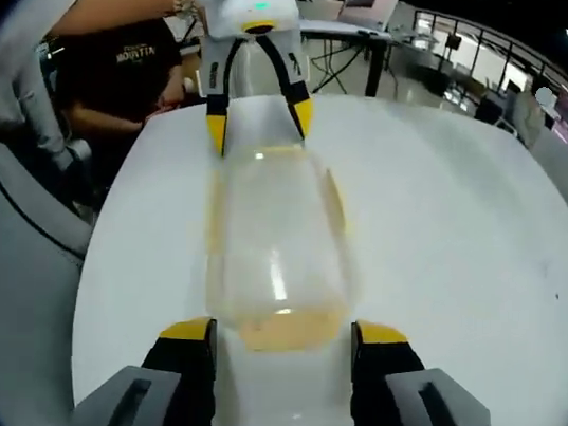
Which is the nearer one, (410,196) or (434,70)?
(410,196)

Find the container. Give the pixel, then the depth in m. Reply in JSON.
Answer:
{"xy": [276, 246], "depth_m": 0.177}

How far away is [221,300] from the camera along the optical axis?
0.15 metres

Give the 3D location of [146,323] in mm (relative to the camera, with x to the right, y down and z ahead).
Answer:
(-103, 82, 130)

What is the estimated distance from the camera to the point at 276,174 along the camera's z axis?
0.23 metres

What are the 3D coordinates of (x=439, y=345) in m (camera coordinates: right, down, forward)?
(0.121, 0.099, 0.119)

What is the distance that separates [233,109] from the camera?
34.9cm

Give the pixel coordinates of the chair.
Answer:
[5, 242]

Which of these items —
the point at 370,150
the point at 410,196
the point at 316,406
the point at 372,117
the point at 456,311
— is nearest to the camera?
the point at 316,406

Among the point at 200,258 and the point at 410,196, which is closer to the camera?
the point at 200,258

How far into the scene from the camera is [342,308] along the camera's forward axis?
144mm

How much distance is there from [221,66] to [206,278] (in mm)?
198

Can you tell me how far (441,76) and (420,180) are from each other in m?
4.84

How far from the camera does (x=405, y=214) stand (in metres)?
0.20

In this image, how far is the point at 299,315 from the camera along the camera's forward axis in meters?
0.14

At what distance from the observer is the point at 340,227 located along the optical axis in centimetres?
19.0

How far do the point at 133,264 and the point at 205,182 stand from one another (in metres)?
0.11

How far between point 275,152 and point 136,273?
19.6 cm

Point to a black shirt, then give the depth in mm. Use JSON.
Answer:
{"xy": [129, 68], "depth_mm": 537}

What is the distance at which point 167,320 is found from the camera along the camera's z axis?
134mm
